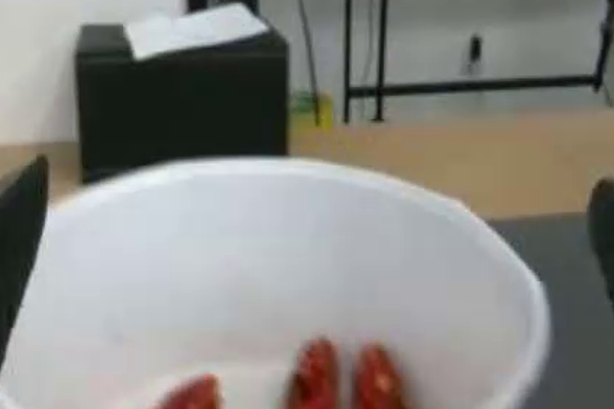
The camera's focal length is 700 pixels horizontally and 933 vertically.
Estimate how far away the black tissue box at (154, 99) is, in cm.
66.3
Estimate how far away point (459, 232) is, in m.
0.342
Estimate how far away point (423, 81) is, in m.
3.214
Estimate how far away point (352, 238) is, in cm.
38.9
